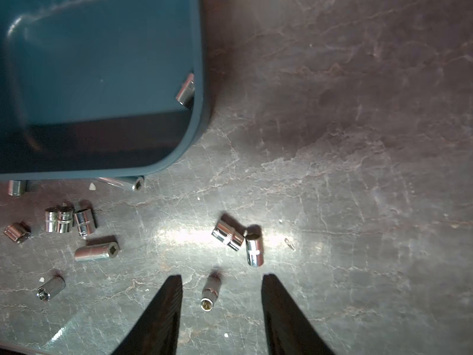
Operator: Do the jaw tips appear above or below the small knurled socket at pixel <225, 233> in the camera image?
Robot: Below.
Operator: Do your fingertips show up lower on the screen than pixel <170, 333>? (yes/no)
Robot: No.
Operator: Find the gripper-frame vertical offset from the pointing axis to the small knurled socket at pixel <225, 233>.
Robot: 4.2 cm down.
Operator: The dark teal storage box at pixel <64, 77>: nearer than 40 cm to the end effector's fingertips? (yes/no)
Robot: Yes.
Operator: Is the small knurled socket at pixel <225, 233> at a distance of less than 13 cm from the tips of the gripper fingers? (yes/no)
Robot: Yes.
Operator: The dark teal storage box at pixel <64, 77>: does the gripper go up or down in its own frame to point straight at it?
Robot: Up.
